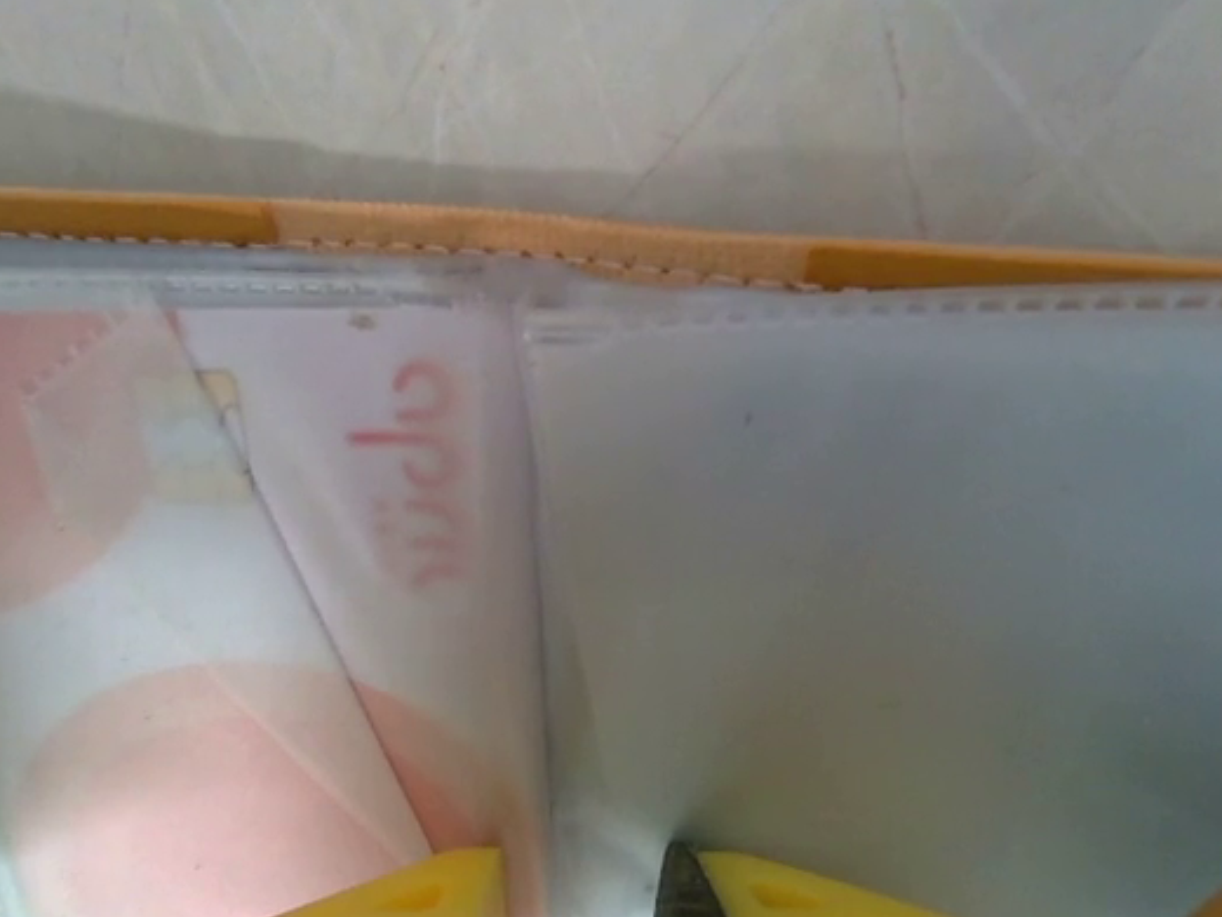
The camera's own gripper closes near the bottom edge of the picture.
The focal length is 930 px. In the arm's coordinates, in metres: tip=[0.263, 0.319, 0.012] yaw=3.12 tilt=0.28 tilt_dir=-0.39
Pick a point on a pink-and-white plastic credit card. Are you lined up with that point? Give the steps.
Pink-and-white plastic credit card: at (132, 706)
Going straight down, the gripper lands at: (602, 892)
Gap right in the image ≈ -0.050 m
Gap up in the image ≈ 0.016 m
Image right, in the arm's axes = (cos(yaw), sin(yaw)) = (cos(3.12), sin(3.12)) = (-1.000, 0.022)
Image up, in the arm's axes = (-sin(yaw), cos(yaw)) = (-0.022, -1.000)
Move = gap right × image right + gap up × image up = -0.050 × (-1.000, 0.022) + 0.016 × (-0.022, -1.000) = (0.050, -0.017) m
Target = tip + move = (0.263, 0.319) + (0.050, -0.017) = (0.313, 0.302) m
Distance to move = √(0.050² + (-0.017)²) = 0.053 m
Lined up (within 0.02 m)? 0.053 ≥ 0.02, so no
